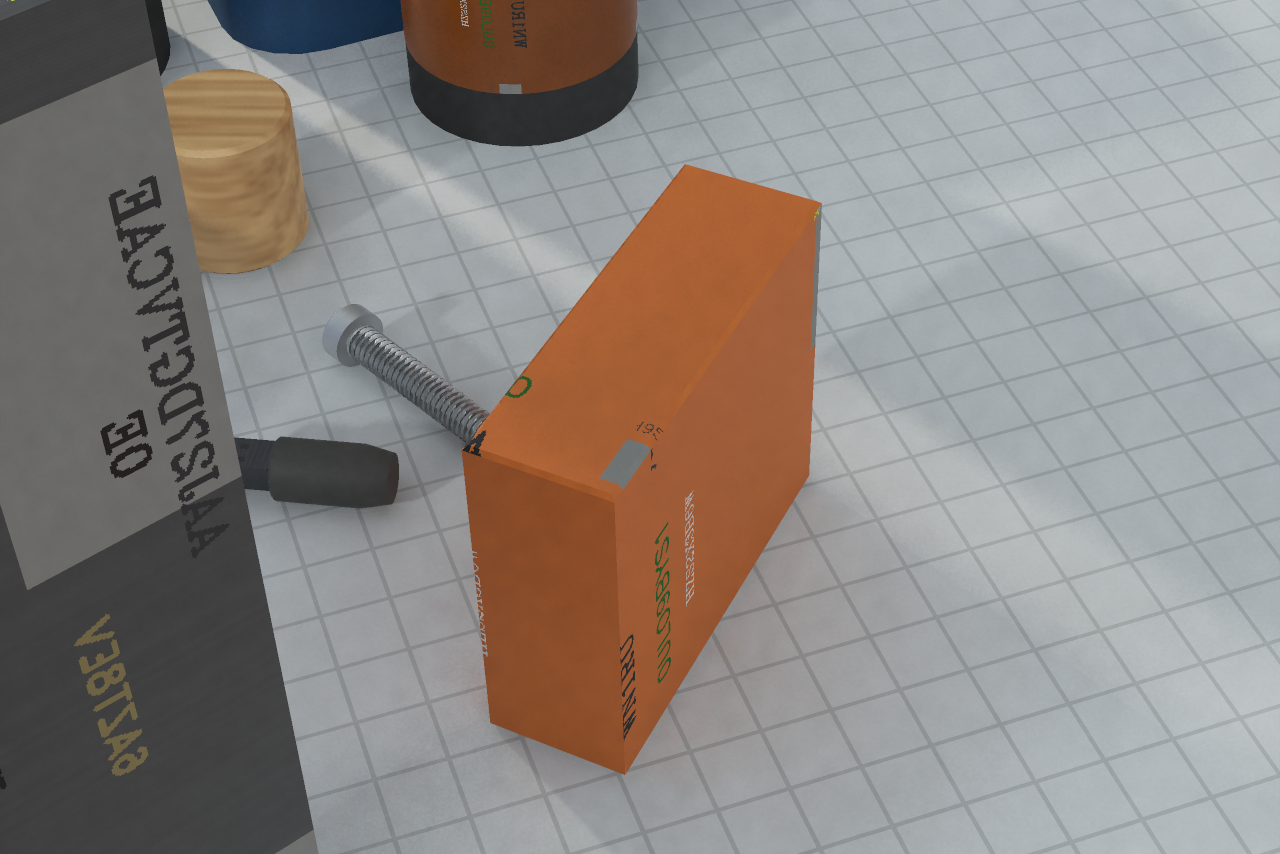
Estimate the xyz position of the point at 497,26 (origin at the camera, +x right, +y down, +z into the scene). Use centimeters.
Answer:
(-3.2, -9.0, 49.9)

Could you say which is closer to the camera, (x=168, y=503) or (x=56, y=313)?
(x=56, y=313)

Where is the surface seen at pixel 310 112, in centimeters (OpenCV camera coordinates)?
(-7.9, -7.6, 53.3)

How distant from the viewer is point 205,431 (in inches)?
8.93

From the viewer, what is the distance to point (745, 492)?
1.322 ft

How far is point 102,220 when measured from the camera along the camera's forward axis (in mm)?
203

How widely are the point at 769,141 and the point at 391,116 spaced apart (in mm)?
91

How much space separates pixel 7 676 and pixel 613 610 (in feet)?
0.47

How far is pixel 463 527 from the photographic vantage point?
1.420ft

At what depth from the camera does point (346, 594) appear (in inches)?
16.56

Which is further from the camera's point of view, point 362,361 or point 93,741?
point 362,361

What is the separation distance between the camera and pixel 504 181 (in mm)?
512

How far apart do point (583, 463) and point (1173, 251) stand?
197 mm

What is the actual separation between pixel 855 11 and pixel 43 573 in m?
0.38

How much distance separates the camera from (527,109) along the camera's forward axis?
0.52 metres

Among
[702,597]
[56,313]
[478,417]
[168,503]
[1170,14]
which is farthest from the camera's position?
[1170,14]

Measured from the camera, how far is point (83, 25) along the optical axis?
7.50 inches
